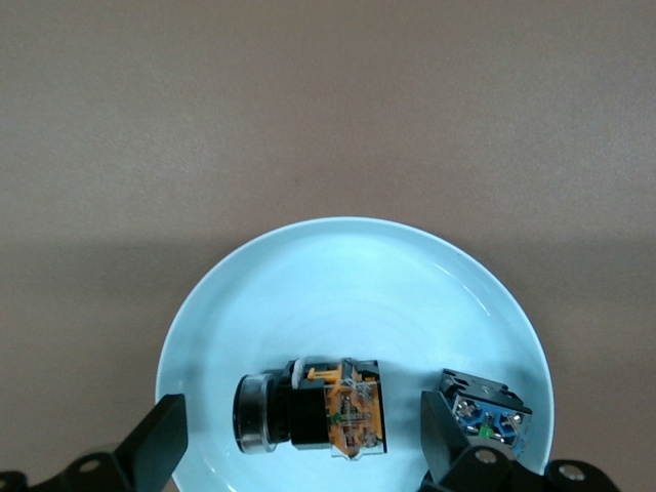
The side offset from the fingertips to the orange switch seen at (x=318, y=418) works out to 0.5 cm to the right.
Relative to the jaws, the side-to-side position of the light blue plate seen at (x=349, y=277) is 1.9 cm to the right.
Ignoring sideways offset, the light blue plate seen at (x=349, y=277) is ahead of the fingertips along the gripper's pointing direction by 3.4 cm.
